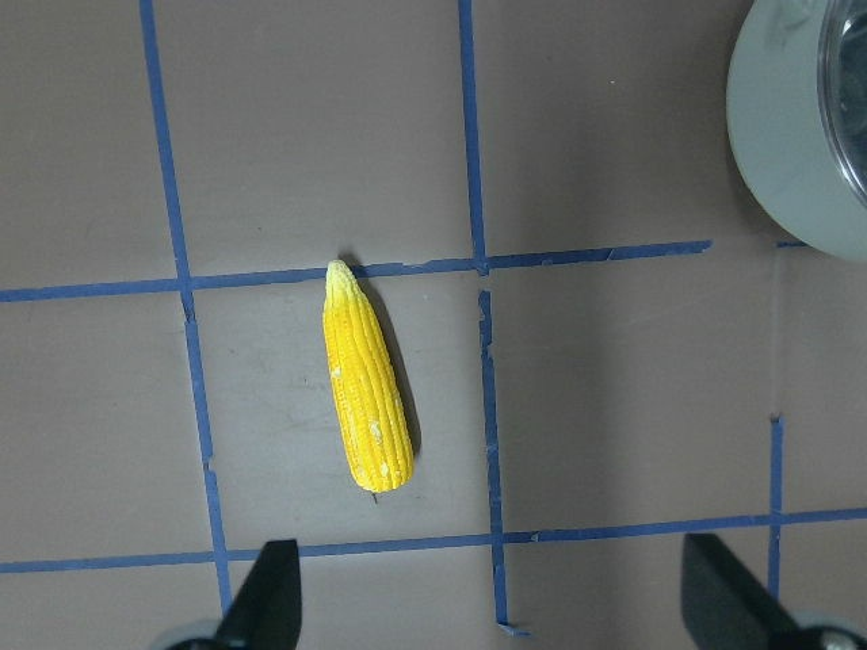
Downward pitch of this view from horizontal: 80°
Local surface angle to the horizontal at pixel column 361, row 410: 1°
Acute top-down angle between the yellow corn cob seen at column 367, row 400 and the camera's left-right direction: 79°
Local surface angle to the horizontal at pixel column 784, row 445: 0°
